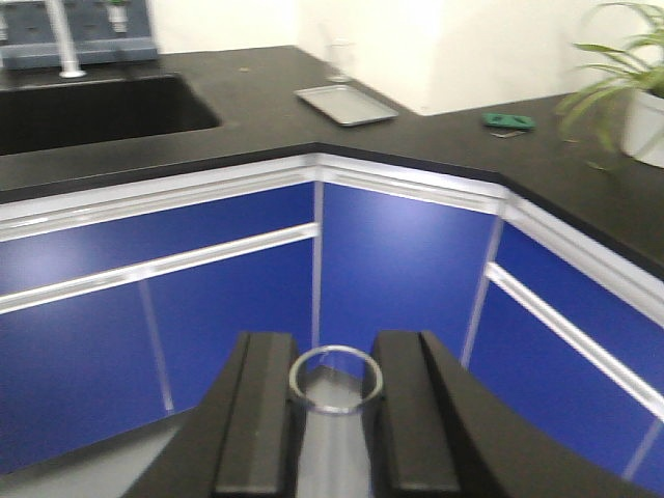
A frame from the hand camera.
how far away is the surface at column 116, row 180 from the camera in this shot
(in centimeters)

88.1

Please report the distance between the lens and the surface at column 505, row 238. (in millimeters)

1012

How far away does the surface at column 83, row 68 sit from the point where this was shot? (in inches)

52.1

